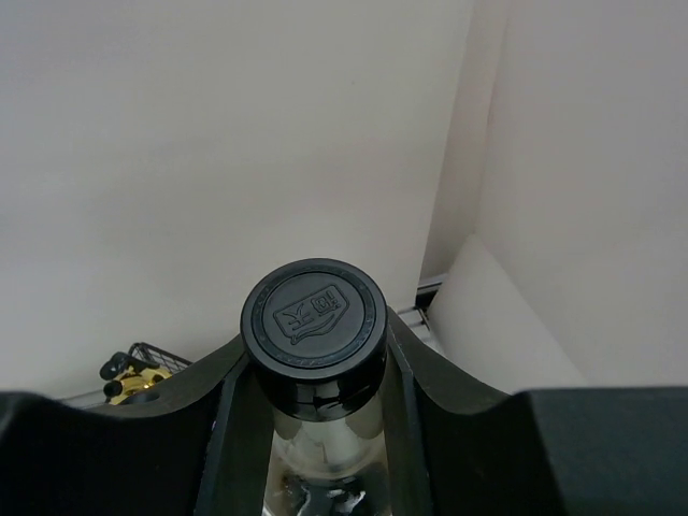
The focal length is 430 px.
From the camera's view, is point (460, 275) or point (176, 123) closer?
point (176, 123)

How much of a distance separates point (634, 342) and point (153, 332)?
0.511 meters

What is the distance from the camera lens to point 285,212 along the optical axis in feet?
1.529

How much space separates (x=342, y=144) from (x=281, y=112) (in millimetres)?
73

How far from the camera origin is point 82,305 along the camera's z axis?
46.7cm

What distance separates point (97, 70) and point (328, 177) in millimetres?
224

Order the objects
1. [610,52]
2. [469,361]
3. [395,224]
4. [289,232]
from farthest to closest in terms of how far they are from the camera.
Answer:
[469,361] > [395,224] > [289,232] > [610,52]

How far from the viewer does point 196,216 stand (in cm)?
43.4

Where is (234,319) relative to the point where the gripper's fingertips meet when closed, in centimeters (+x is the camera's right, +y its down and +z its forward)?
(-14.1, 5.8, 41.0)

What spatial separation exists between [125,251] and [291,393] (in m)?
0.409

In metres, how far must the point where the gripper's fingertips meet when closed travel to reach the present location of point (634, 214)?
0.273

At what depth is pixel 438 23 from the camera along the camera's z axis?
373mm

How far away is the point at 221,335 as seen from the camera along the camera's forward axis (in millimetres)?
574

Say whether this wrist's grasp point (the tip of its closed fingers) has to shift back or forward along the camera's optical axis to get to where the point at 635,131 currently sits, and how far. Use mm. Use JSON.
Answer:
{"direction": "forward", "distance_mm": 142}

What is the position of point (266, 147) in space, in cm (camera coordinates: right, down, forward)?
(-7.6, -10.8, 40.6)

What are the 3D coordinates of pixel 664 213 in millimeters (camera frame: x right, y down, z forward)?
(215, -32, 283)

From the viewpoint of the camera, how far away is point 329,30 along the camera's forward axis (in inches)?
13.78

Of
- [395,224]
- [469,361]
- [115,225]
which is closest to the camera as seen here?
[115,225]

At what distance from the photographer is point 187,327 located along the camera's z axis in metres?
0.543

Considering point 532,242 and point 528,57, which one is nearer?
point 528,57

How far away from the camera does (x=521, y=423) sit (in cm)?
3.5

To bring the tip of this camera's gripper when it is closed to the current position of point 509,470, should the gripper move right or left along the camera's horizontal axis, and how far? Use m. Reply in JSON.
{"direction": "right", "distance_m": 0.020}

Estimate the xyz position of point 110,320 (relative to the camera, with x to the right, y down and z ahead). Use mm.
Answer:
(-277, 70, 495)

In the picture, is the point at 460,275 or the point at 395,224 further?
the point at 460,275

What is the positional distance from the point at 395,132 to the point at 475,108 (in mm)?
91

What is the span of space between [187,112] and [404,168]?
23.2 centimetres

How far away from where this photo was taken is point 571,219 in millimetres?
372
